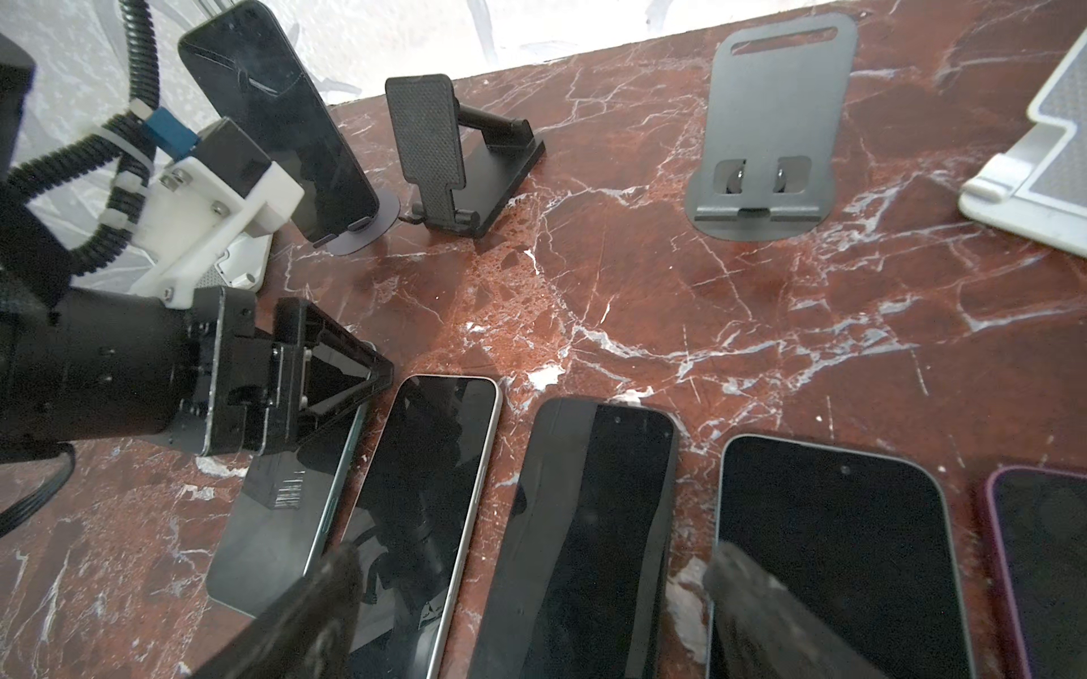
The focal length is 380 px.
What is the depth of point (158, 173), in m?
0.168
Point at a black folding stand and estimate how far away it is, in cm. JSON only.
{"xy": [428, 142], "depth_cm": 27.9}
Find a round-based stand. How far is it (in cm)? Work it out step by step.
Location: (356, 244)
Endpoints: (340, 255), (396, 194)
Span in pixels = √((396 - 340)² + (255 - 194)²) = 83 px
Real span ≈ 8.0 cm
Distance from the camera = focal length · real span / span in pixels = 380 · 8.0 / 83 = 36.6 cm
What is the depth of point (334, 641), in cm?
8.3
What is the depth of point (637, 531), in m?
0.163
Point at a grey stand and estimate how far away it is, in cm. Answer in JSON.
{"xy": [760, 189], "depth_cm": 20.2}
